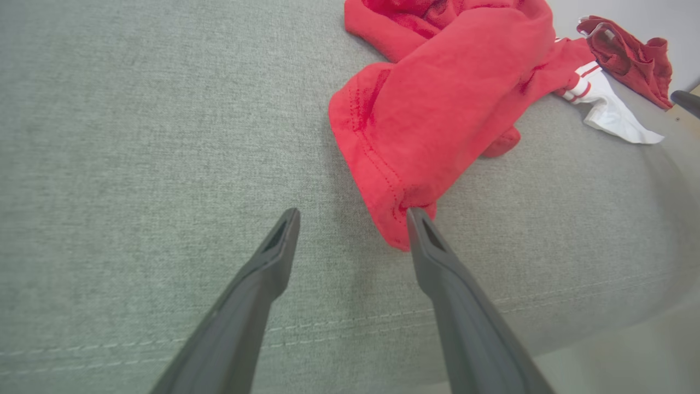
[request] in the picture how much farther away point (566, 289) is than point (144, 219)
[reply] Approx. 5.9 cm
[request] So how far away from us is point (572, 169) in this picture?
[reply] Approx. 20.9 cm
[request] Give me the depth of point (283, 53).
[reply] Approx. 17.5 cm
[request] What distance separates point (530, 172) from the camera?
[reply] Approx. 19.2 cm
